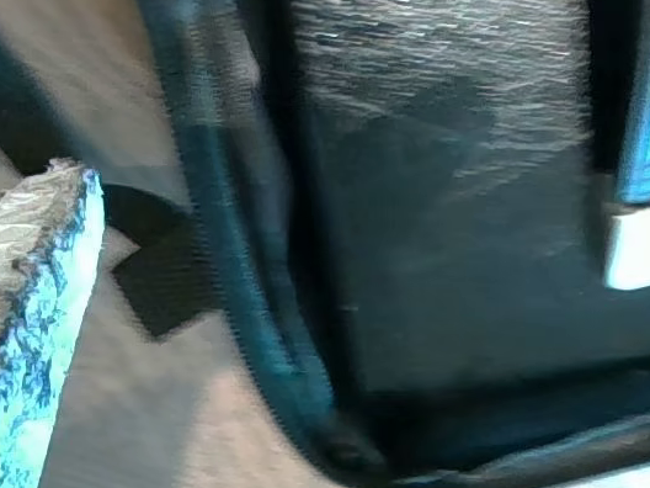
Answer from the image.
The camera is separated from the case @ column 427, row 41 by 174 mm.
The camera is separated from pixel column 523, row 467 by 222 mm.
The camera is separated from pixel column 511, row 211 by 197 mm.
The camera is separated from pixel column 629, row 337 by 224 mm.
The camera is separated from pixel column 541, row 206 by 197 mm.
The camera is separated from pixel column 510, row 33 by 175 mm.
